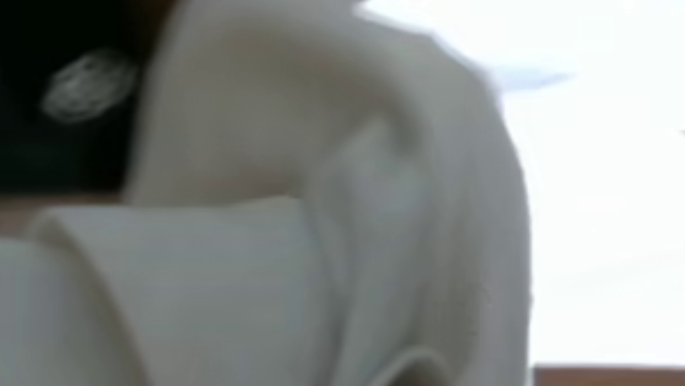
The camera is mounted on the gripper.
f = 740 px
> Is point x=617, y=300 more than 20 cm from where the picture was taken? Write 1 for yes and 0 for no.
1
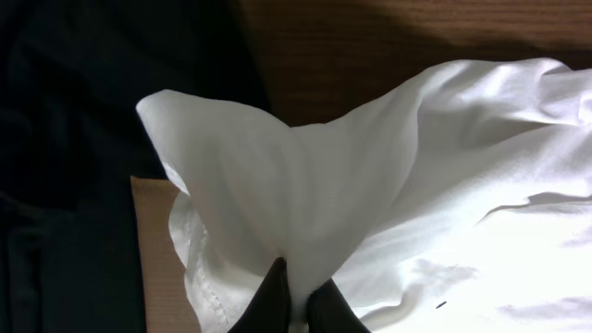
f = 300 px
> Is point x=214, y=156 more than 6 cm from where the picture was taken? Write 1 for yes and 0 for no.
1
